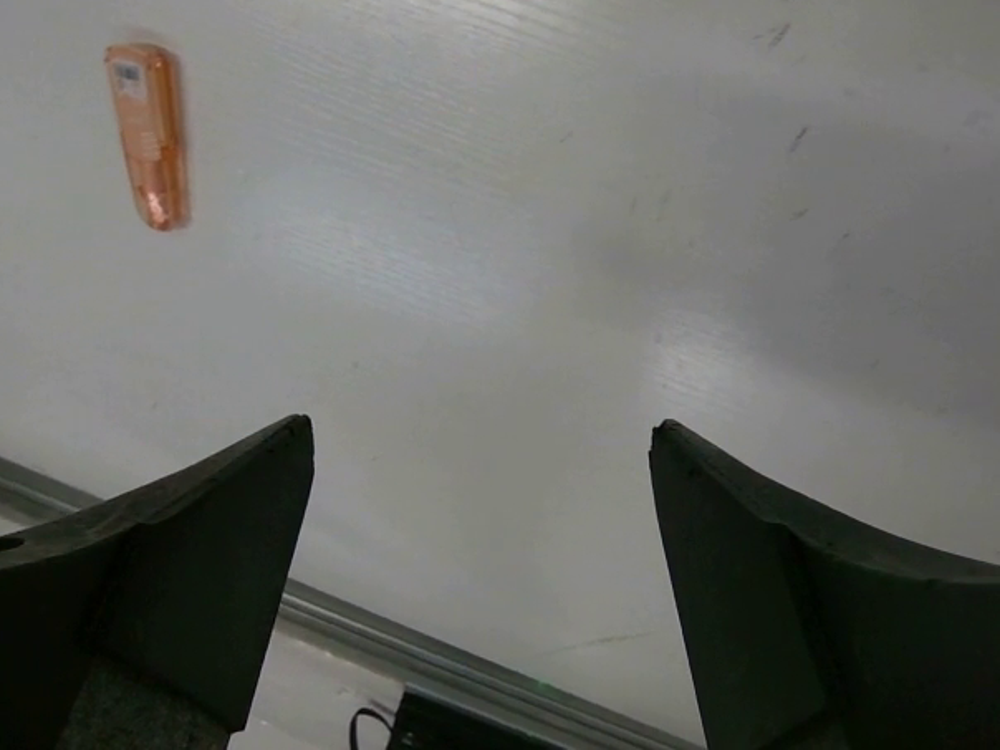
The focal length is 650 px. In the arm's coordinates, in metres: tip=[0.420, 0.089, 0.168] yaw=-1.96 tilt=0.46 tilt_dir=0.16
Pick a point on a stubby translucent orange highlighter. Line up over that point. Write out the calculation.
Stubby translucent orange highlighter: pixel (143, 70)
Spot straight below the gripper: (580, 234)
Error right in the picture: about -0.191 m
Error up in the picture: about 0.062 m
Picture right, in the arm's axes = (cos(yaw), sin(yaw)) = (cos(-1.96), sin(-1.96)) = (-0.379, -0.925)
Picture up, in the arm's axes = (-sin(yaw), cos(yaw)) = (0.925, -0.379)
Move = error right * picture right + error up * picture up = -0.191 * (-0.379, -0.925) + 0.062 * (0.925, -0.379) = (0.130, 0.153) m
Target = tip + move = (0.420, 0.089) + (0.130, 0.153) = (0.550, 0.242) m
Length of the move = sqrt(0.130^2 + 0.153^2) = 0.201 m
Lined up to begin with (within 0.02 m)? 0.201 >= 0.02, so no
